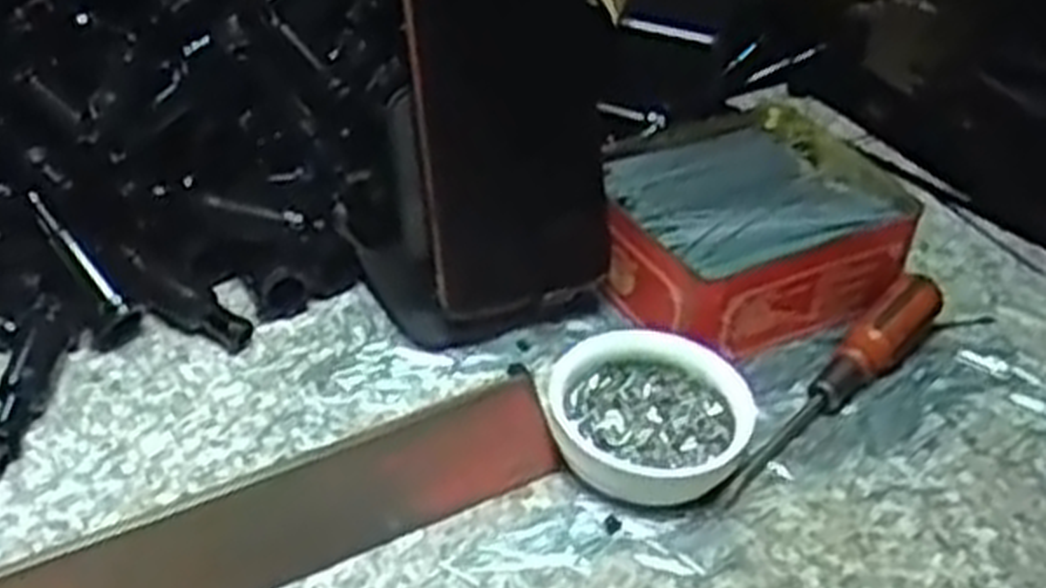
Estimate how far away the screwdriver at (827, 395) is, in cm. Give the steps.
Opposite edges: (935, 282), (717, 507)
Real size parallel to the image plane ≈ 12.0 cm
Apparent size = sqrt((935 - 717)^2 + (507 - 282)^2) = 313 px
Focal length ≈ 1270 px
Depth = focal length * real size / apparent size = 1270 * 12.0 / 313 = 48.7 cm
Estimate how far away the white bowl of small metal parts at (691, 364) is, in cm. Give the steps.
Opposite edges: (545, 417), (757, 417)
Real size parallel to the image plane ≈ 7.7 cm
Apparent size = 757 - 545 = 212 px
Depth = focal length * real size / apparent size = 1270 * 7.7 / 212 = 46.1 cm
